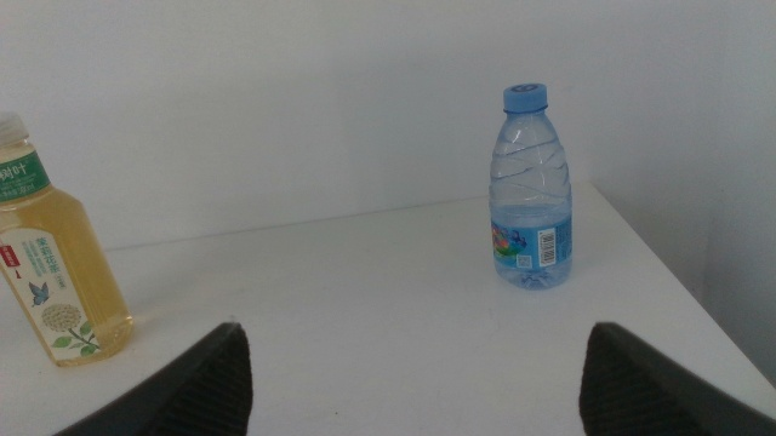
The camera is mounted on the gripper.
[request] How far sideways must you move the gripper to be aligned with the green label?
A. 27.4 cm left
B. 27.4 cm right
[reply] A
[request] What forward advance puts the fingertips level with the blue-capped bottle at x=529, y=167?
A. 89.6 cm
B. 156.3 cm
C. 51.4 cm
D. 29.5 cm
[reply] D
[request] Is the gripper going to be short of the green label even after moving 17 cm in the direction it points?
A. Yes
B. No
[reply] A
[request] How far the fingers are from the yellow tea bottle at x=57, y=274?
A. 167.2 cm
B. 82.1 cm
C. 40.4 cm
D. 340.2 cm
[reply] C
